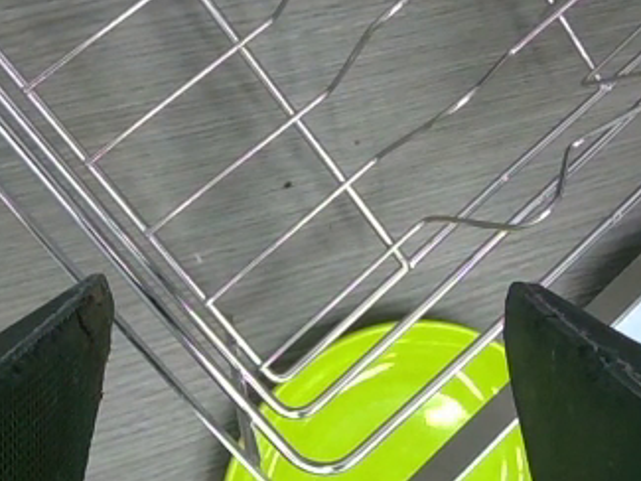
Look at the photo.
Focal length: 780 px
1. Give me the range from the camera to point x=300, y=480.
314 mm
2. How much distance separates the camera from point x=464, y=60?
317 mm
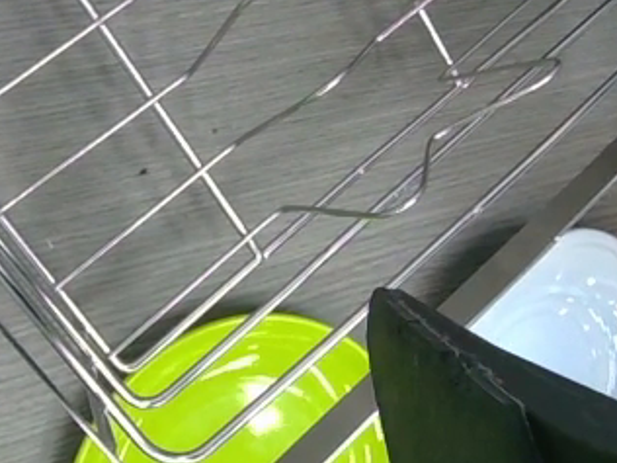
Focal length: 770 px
3. Give me the range from the camera to point x=227, y=194.
305 mm
4. How much distance separates the camera from point x=485, y=325?
356 mm
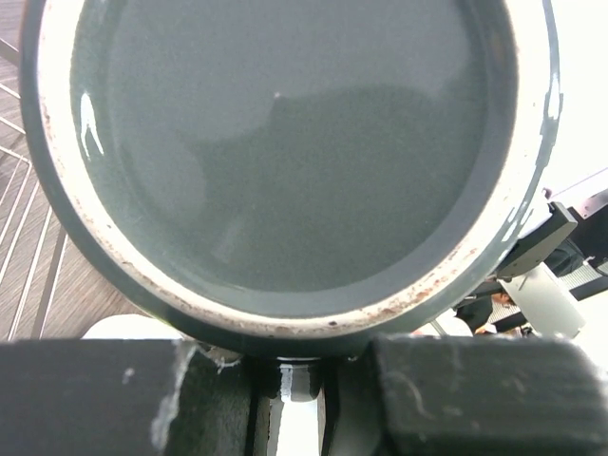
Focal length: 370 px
5. Give me the range from the camera to point x=210, y=181.
65 mm
6. How much distance separates the camera from point x=165, y=199?
66 mm
